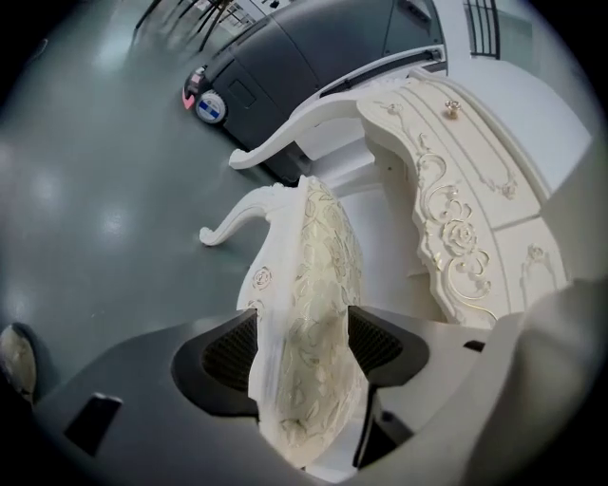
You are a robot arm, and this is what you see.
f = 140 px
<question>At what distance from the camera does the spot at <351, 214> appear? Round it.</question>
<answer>0.65 metres</answer>
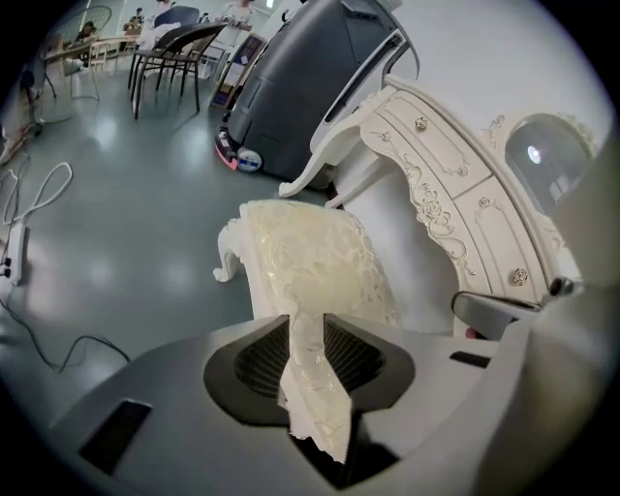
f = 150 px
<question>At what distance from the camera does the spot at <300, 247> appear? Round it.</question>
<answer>0.17 metres</answer>
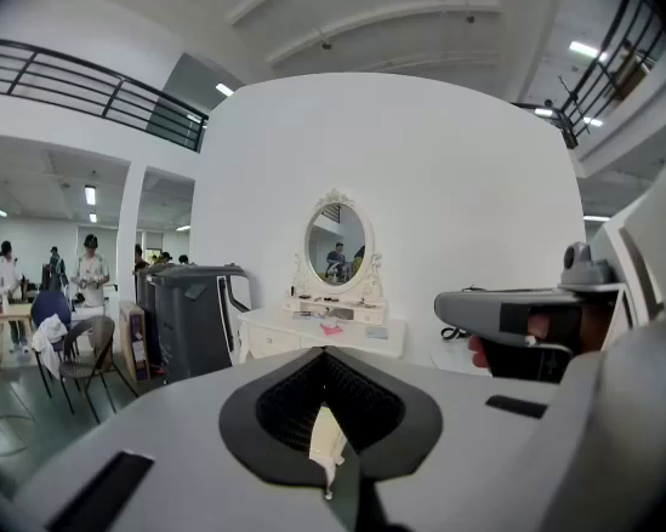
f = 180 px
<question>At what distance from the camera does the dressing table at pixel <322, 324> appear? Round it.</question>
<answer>0.92 metres</answer>
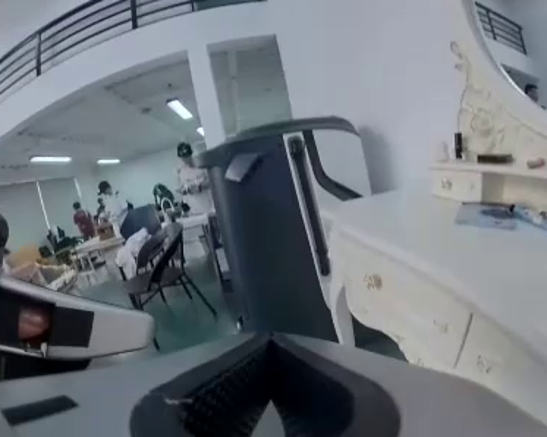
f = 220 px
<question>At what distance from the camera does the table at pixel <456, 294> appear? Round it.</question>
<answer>0.22 metres</answer>
